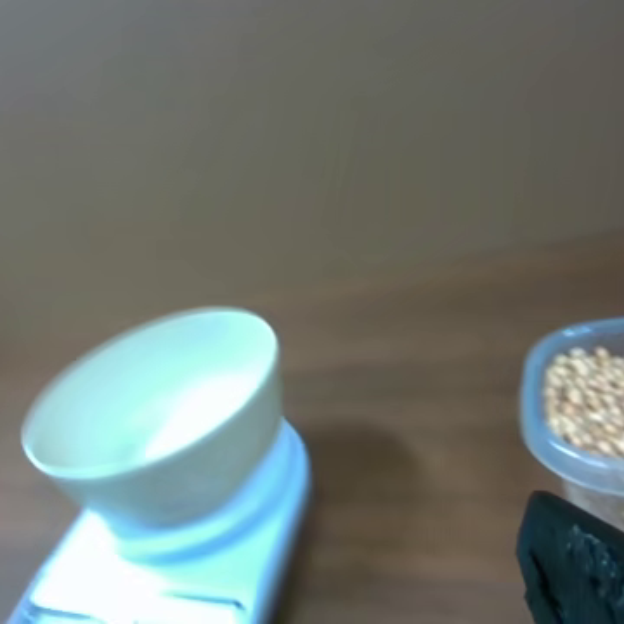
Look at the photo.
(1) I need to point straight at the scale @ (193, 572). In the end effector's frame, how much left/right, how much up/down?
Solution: Left: 3.3 cm, then down: 19.0 cm
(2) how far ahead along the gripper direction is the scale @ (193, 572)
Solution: ~15.0 cm
